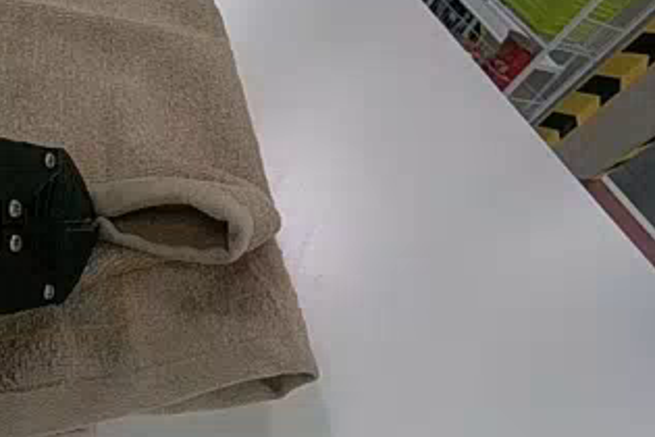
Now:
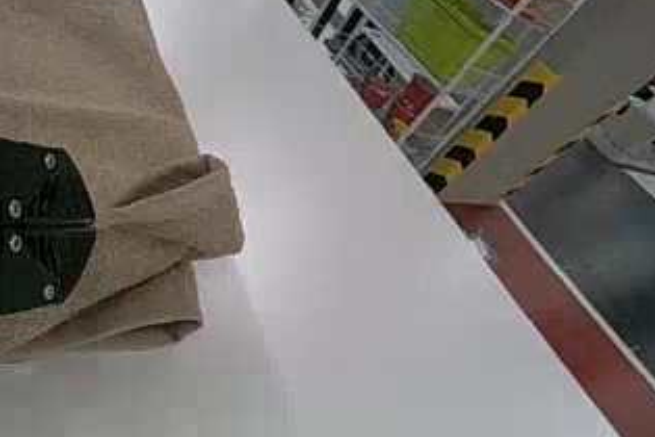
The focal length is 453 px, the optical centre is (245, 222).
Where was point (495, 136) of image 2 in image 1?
[604, 100]
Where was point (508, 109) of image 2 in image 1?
[623, 68]
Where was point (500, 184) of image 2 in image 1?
[605, 156]
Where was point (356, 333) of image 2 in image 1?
[489, 340]
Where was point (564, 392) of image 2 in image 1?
out of view
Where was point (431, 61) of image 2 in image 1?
[533, 14]
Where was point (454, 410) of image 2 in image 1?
out of view
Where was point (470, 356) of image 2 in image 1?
[635, 373]
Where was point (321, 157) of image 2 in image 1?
[428, 120]
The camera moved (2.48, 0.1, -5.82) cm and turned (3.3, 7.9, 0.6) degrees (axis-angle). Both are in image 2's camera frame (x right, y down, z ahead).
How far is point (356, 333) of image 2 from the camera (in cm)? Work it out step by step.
Match in image 1: (489, 340)
Lens distortion: small
Without the rotation = (489, 340) rotated by (-3.3, -7.9, -0.6) degrees = (418, 358)
Shift in x = 418 - 356 = 62 px
Pixels from centre = 418 - 245 = 173 px
Depth = (focal length * move right - pixels from centre * move ahead) / shift = (453 * 2.48 - 173 * (-5.82)) / 62 = (1123.44 - (-1006.86)) / 62 = 2130.3 / 62 = 34.4 cm
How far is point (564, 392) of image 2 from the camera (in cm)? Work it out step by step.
Match in image 1: out of view, so can't triangulate
Estimated depth ~ 40.9 cm
